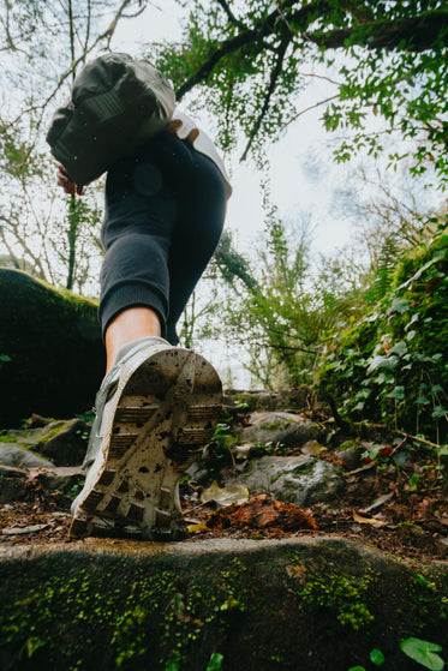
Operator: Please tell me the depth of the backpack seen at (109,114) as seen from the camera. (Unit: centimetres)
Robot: Its depth is about 118.5 cm.
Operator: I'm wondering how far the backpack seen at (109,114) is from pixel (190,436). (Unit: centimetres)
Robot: Roughly 90.3 cm.
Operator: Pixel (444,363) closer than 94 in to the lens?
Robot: yes
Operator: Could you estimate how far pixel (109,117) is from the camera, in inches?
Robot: Its depth is about 46.7 in.
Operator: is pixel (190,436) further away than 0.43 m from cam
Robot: yes
